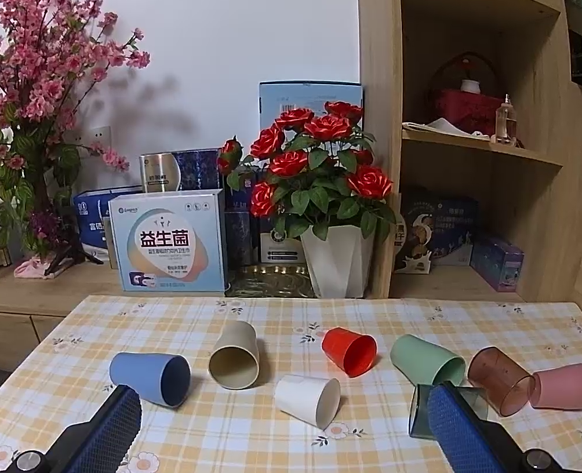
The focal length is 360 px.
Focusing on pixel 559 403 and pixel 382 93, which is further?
pixel 382 93

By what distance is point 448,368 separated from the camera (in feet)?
1.491

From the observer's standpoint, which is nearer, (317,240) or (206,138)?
(317,240)

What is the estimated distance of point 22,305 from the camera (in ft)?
2.508

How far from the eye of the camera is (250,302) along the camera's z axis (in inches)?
28.76

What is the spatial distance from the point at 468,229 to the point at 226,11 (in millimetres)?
958

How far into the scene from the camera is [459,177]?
3.263 ft

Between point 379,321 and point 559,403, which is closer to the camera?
point 559,403

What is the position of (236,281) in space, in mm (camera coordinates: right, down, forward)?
(-139, 113, 894)

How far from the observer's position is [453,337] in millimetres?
598

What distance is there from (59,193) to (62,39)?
51.2 centimetres

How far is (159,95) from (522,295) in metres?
1.174

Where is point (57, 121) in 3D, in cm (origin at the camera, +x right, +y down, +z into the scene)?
(-68.5, -36.8, 85.9)

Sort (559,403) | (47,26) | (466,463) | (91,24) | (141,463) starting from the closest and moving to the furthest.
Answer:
(466,463) < (141,463) < (559,403) < (47,26) < (91,24)

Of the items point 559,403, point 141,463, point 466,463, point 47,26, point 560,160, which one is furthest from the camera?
point 47,26

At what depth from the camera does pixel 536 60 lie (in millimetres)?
667

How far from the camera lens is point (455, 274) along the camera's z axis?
3.102 feet

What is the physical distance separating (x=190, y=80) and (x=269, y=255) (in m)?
0.573

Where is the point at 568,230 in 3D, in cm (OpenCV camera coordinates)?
(66.7, -4.0, 67.1)

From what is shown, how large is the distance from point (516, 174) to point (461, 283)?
34.5 centimetres

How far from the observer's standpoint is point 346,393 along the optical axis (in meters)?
0.460

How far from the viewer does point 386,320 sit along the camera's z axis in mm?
659

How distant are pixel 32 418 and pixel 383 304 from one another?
26.51 inches
